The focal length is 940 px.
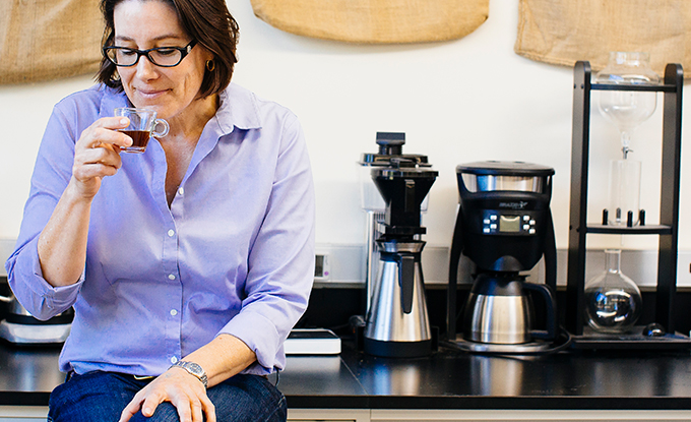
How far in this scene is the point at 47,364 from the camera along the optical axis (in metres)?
2.04

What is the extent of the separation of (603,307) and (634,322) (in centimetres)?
9

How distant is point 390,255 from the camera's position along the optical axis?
7.22 ft

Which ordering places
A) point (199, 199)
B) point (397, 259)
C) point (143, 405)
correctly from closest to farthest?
point (143, 405), point (199, 199), point (397, 259)

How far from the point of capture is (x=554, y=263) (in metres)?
2.35

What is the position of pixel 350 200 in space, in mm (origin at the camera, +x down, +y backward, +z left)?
(-27, -2496, -12)

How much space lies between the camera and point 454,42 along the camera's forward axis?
2.50 m

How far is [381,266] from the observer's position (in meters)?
2.22

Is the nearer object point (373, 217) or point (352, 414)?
point (352, 414)

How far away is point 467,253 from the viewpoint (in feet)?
7.66

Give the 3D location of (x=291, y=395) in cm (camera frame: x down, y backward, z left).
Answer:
(35, -182, 11)

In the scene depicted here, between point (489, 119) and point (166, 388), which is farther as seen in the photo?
point (489, 119)

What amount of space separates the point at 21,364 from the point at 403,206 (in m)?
0.92

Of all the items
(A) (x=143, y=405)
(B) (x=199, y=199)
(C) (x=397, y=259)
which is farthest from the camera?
(C) (x=397, y=259)

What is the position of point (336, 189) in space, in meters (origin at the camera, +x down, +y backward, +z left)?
(-0.06, -2.49, 0.02)

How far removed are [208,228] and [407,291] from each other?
2.14ft

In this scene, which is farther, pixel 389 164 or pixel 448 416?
pixel 389 164

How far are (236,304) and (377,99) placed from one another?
940mm

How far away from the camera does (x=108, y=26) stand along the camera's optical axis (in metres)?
1.71

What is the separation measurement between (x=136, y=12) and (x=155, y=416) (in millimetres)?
662

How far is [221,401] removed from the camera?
5.00 ft

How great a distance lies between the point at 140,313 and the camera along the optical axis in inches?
66.4

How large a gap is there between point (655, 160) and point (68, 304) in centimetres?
167
